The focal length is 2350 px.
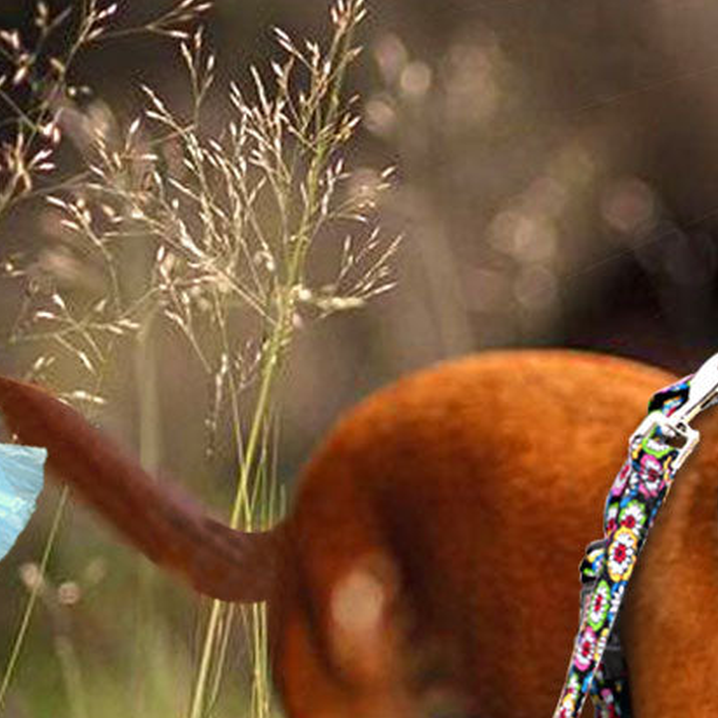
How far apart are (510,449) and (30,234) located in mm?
1558

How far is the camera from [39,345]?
14.3 feet

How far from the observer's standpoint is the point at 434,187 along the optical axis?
6.05 m

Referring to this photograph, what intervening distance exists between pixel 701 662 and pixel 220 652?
1.72 feet

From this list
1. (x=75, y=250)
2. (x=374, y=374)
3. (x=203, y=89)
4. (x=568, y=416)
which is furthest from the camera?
(x=374, y=374)

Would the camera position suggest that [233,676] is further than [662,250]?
No

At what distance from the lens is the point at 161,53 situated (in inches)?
227

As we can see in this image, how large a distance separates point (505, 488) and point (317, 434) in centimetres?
289

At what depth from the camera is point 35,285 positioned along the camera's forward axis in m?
2.53

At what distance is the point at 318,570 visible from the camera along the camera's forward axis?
3089mm

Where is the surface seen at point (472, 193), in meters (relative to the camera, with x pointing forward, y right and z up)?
(6.17, 0.30, 0.43)

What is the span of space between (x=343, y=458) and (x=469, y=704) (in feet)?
1.20

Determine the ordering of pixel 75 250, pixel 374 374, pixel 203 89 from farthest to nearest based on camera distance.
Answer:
1. pixel 374 374
2. pixel 75 250
3. pixel 203 89

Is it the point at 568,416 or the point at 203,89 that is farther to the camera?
the point at 568,416

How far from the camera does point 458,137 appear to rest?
6067mm

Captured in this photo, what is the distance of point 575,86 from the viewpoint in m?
6.32

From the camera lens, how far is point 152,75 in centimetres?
578

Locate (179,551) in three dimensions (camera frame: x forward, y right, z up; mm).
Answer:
(2941, -223, -239)

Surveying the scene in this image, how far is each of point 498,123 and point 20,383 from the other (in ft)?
12.2

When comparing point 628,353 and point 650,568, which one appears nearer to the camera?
point 650,568

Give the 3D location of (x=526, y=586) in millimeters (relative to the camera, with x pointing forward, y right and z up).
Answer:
(2841, 203, -275)

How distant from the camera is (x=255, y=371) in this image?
2467 mm

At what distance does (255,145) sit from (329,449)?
2.25 feet
